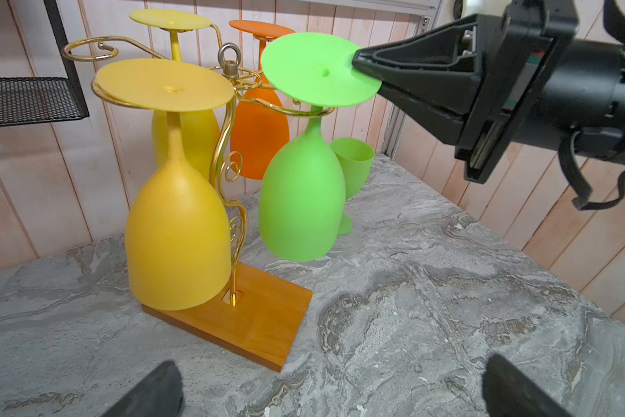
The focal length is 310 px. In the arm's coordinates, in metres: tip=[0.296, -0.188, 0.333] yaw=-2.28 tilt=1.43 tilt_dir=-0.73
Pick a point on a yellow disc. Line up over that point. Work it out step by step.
Yellow disc: at (150, 83)
Where the gripper would land: below the image
Offset right in the image ≈ -0.114 m
Offset up in the image ≈ 0.138 m
Image right, in the arm's axes = (cos(yaw), sin(yaw)) = (cos(-2.28), sin(-2.28)) = (-0.651, -0.759)
Image up, in the arm's axes = (-sin(yaw), cos(yaw)) = (0.759, -0.651)
Move = offset right × image right + offset up × image up = -0.114 × (-0.651, -0.759) + 0.138 × (0.759, -0.651) = (0.179, -0.003) m
Goal = tip + move = (0.296, -0.188) + (0.179, -0.003) = (0.475, -0.191) m
Distance to move = √(0.179² + (-0.003)²) = 0.179 m
Lined up already (within 0.02 m)? 0.179 ≥ 0.02, so no
